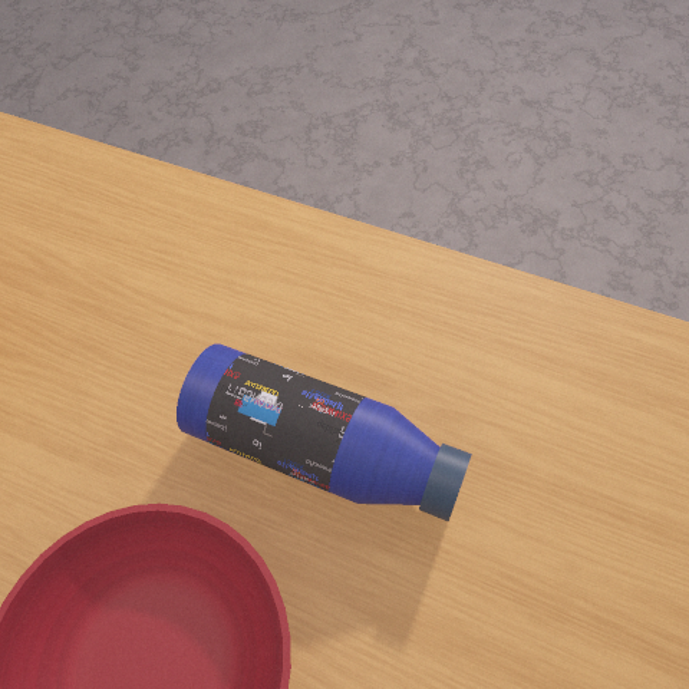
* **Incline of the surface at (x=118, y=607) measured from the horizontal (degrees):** 1
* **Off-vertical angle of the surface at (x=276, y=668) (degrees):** 35
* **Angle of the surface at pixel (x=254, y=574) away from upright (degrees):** 35
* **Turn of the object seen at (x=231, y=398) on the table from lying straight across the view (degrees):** 23
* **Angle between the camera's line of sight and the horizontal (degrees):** 62
